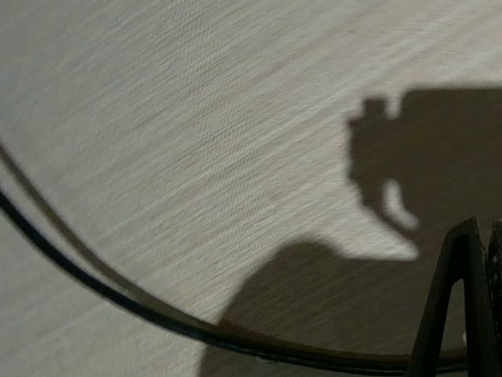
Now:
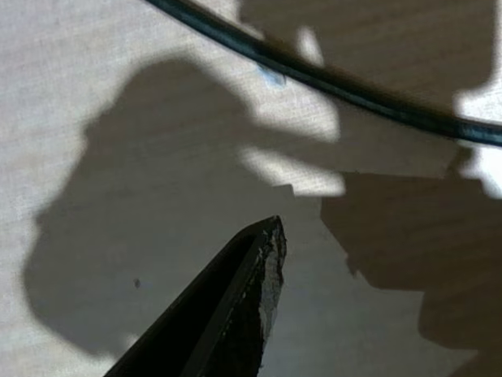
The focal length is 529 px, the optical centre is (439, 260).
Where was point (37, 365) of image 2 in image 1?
out of view
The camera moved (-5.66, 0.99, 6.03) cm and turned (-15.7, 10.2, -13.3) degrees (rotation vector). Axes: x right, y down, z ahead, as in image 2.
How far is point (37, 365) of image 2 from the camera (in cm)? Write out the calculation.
Same point in image 1: out of view, so can't triangulate
Estimated depth ~ 16.6 cm
